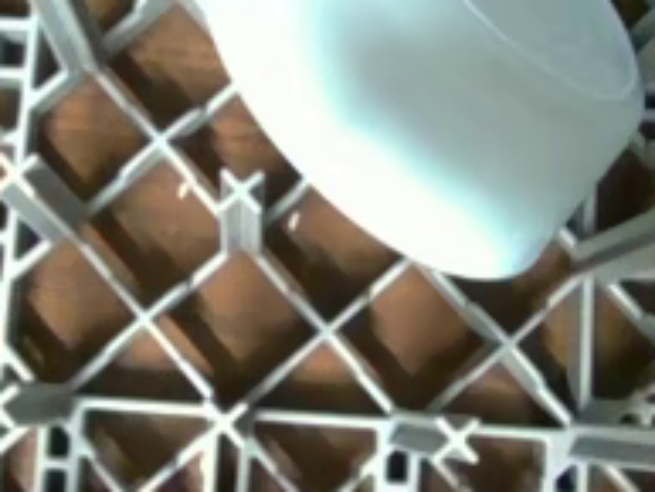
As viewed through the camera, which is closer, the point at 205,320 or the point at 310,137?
the point at 310,137

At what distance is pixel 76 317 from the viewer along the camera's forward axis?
0.334m

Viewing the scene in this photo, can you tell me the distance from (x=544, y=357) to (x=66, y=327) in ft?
0.476

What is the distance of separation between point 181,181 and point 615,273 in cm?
13.2

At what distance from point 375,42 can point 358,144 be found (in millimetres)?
22

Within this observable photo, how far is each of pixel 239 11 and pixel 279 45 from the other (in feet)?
0.046

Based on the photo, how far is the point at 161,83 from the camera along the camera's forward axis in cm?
34.8

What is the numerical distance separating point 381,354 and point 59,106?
0.127 metres

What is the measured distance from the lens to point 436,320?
340 mm

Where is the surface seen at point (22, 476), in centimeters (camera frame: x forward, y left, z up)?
(32.1, 9.1, -6.8)

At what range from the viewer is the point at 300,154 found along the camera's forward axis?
24.4 cm

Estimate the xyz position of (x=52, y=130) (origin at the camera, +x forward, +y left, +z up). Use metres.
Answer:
(0.342, 0.087, 0.036)

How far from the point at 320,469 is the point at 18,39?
0.163m

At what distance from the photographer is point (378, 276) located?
34.0 centimetres

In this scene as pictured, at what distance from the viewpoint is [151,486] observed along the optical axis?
12.49 inches

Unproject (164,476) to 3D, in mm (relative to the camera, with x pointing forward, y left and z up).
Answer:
(319, 48, -67)

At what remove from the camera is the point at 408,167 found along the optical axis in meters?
0.244

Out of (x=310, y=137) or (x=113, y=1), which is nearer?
(x=310, y=137)

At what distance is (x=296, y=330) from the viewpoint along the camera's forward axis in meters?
0.337

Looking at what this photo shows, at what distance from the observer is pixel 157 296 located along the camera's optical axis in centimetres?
33.7
